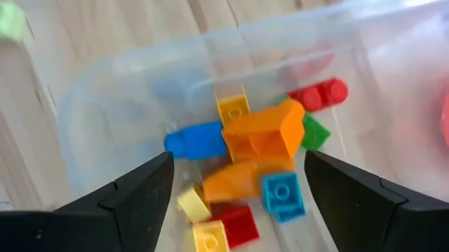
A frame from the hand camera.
Prompt: how far is the bricks near (263,136) away from the gripper tips
In centimetres, please.
Response: 9.2cm in a straight line.

